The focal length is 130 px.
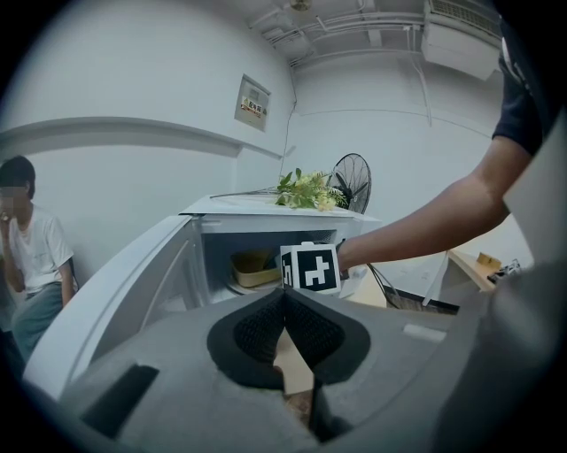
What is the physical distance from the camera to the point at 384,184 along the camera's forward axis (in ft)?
4.051

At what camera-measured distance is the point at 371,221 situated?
297 mm

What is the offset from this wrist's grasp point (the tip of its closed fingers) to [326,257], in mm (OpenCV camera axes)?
(50, -9, 60)

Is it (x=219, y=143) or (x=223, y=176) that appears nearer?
(x=219, y=143)

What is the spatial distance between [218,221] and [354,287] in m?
0.417

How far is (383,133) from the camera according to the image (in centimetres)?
111.8

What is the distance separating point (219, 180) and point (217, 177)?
0.114 ft

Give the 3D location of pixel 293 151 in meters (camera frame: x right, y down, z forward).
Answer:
(0.147, -1.005, 1.737)

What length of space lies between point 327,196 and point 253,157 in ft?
4.578

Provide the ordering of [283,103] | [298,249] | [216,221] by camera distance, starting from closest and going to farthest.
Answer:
[298,249] < [216,221] < [283,103]

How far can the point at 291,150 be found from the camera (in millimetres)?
1753

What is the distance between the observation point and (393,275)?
130.3 cm

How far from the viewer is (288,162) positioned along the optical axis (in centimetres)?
180.1

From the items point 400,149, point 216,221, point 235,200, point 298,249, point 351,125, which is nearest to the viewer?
point 298,249

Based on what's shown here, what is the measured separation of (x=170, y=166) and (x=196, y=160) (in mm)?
235

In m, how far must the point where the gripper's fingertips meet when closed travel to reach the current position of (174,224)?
0.142

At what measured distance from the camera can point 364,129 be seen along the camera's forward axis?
1.219m

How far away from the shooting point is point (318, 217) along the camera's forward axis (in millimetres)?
263

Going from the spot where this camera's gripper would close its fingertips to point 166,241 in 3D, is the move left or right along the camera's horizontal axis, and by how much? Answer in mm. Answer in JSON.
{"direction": "left", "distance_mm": 104}

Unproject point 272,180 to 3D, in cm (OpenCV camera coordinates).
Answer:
(-14.7, -58.6, 178.7)

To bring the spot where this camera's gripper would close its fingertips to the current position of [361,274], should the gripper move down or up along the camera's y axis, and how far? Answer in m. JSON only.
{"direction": "down", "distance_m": 0.091}

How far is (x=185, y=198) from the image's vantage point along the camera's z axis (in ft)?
3.368

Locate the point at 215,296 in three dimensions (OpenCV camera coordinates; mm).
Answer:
(-158, 173, 272)

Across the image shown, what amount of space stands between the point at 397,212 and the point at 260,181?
165.1cm

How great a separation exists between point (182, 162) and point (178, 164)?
0.136 ft

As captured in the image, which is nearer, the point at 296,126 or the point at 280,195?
the point at 280,195

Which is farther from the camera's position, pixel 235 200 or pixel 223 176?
pixel 223 176
